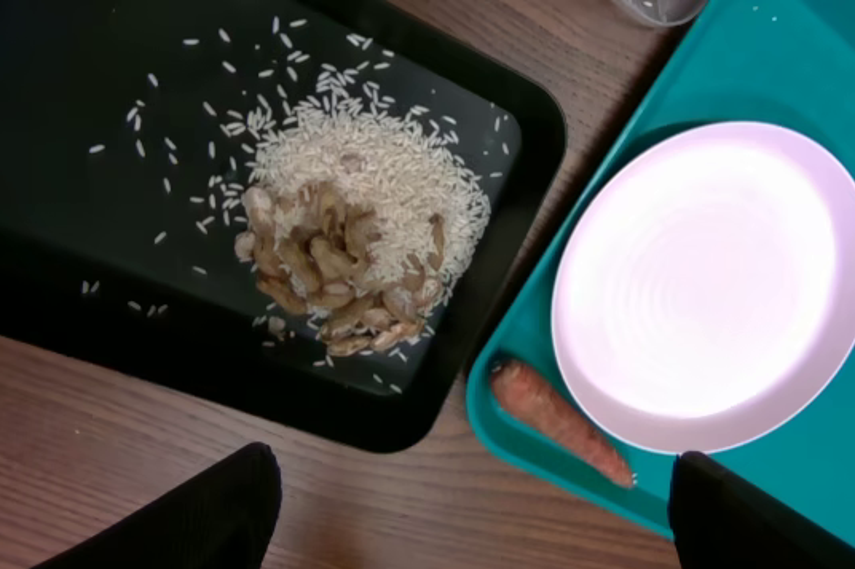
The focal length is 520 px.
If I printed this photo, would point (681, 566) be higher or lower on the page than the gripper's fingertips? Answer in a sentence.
Point (681, 566) is lower in the photo.
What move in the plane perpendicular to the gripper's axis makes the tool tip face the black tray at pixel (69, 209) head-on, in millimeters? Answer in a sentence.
Jog 187 millimetres to the left and 1 millimetre up.
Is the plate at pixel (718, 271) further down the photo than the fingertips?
No.
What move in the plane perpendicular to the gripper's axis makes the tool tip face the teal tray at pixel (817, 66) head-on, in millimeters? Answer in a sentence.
Jog 180 millimetres to the right and 59 millimetres up.
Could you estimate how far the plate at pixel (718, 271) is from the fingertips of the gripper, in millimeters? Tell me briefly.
Around 240 millimetres to the plate at pixel (718, 271).
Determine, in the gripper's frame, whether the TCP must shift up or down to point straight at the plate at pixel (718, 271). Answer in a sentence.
For pointing at the plate at pixel (718, 271), the required vertical shift in gripper coordinates is down.
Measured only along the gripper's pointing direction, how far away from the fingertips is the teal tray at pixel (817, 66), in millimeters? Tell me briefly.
224 millimetres forward.
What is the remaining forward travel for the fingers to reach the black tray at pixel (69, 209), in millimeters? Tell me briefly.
Something like 157 millimetres.
